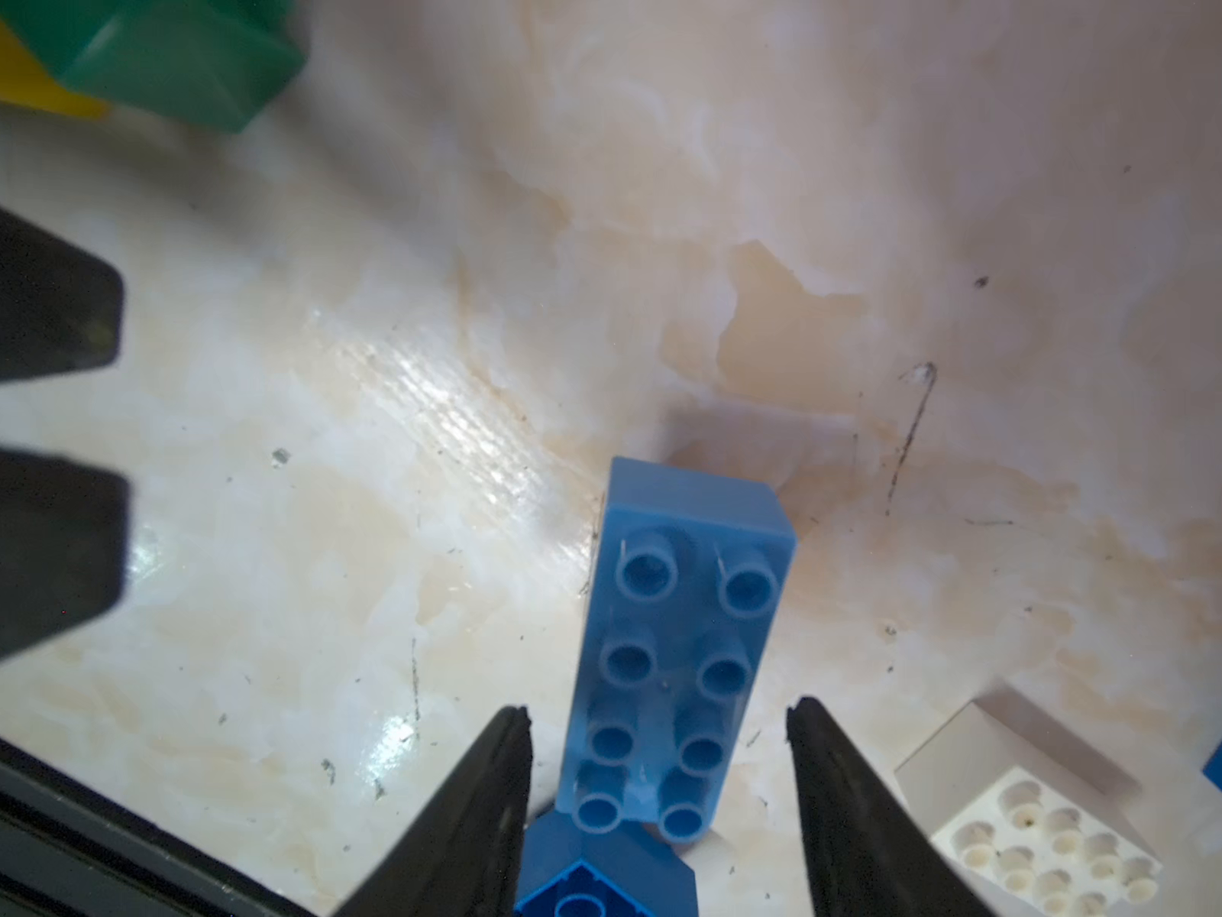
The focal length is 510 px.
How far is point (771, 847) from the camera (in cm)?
15.9
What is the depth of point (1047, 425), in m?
0.119
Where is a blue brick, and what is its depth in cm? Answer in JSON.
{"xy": [695, 552], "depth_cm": 8.3}
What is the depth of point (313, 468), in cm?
11.5
